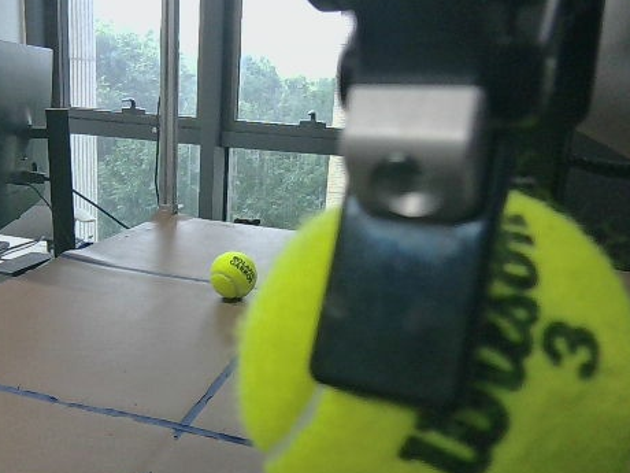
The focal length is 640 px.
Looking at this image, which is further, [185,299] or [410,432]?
[185,299]

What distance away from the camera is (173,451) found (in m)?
0.535

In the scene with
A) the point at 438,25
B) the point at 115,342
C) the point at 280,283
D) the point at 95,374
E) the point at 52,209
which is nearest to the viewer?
the point at 438,25

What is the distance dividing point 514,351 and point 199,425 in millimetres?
503

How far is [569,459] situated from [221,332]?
2.290 feet

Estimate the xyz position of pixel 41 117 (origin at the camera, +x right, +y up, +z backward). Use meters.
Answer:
(-0.540, 0.236, -1.228)

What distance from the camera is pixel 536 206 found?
0.140m

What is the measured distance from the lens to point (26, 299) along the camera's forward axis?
0.854m

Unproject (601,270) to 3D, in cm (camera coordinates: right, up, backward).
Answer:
(5.9, -0.7, -13.5)

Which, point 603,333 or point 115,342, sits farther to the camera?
point 115,342

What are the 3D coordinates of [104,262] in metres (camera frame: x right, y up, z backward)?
(-0.351, -0.043, -1.041)

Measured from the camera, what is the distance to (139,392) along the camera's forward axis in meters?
0.627

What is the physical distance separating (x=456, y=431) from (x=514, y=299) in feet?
0.090

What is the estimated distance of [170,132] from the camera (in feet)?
4.425

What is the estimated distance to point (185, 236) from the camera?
1.252 metres

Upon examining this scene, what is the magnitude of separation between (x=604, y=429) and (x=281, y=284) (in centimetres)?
7.0

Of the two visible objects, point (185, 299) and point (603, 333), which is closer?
point (603, 333)

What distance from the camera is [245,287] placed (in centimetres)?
89.5

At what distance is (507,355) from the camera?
0.404 ft

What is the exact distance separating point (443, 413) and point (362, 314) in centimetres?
2.4

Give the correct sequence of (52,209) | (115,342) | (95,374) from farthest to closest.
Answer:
(52,209), (115,342), (95,374)

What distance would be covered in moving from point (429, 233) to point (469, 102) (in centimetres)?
2.5

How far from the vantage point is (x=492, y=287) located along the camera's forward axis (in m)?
0.122
